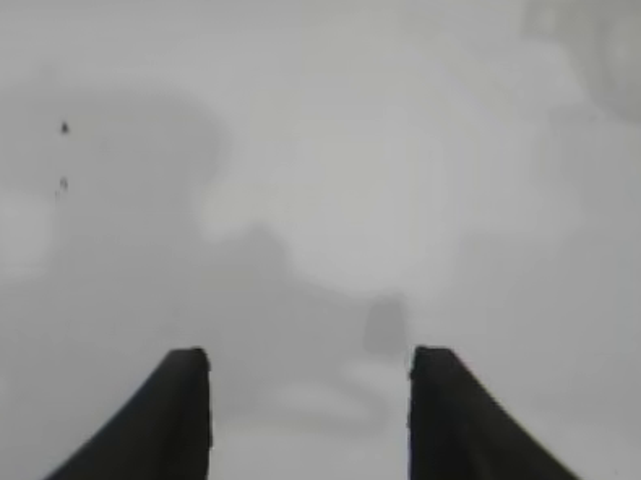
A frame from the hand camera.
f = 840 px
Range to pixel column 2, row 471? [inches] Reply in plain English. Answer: Approximately 12 inches.
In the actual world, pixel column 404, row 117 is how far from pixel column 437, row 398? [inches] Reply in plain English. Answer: 8 inches
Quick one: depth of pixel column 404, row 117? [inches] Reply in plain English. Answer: Roughly 12 inches.
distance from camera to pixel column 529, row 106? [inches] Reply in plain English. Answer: 12 inches, roughly.
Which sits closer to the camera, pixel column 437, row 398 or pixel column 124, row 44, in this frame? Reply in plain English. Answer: Pixel column 437, row 398 sits closer.
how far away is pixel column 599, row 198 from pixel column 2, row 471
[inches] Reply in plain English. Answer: 9 inches or so.
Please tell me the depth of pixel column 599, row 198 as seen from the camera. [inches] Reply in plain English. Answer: I'd say 12 inches.
